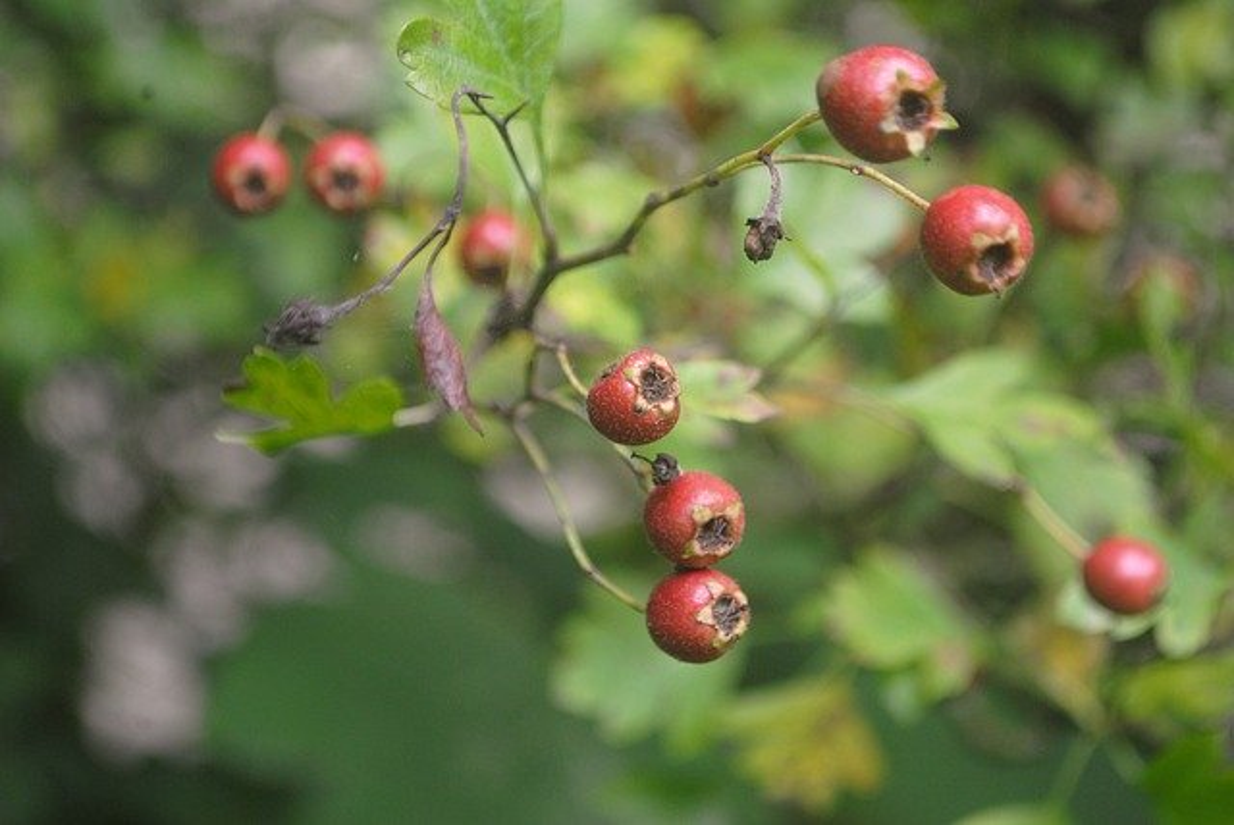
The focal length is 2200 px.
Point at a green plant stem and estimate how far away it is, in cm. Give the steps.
Pixel: (565, 513)
Endpoints: (511, 417), (639, 612)
Size in pixels = sqrt((639 - 511)**2 + (612 - 417)**2) = 233 px
True size ~ 2.3 cm
Distance = focal length * true size / size in pixels = 2200 * 2.3 / 233 = 21.7 cm
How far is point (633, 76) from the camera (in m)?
0.316
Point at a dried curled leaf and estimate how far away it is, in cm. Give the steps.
Pixel: (442, 357)
Endpoints: (425, 274), (481, 434)
Size in pixels = sqrt((481 - 425)**2 + (434 - 274)**2) = 170 px
True size ~ 1.5 cm
Distance = focal length * true size / size in pixels = 2200 * 1.5 / 170 = 19.4 cm
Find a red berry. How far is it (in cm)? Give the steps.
Pixel: (882, 103)
Endpoints: (818, 83), (955, 124)
Size in pixels = sqrt((955 - 818)**2 + (124 - 83)**2) = 143 px
True size ~ 1.2 cm
Distance = focal length * true size / size in pixels = 2200 * 1.2 / 143 = 18.5 cm
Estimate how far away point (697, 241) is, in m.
0.308
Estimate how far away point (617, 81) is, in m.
0.317
